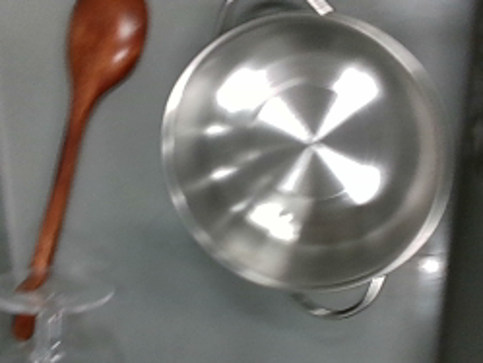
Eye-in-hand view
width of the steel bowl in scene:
12.0 cm
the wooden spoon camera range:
29.8 cm
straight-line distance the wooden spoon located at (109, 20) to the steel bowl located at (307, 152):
11.9 cm
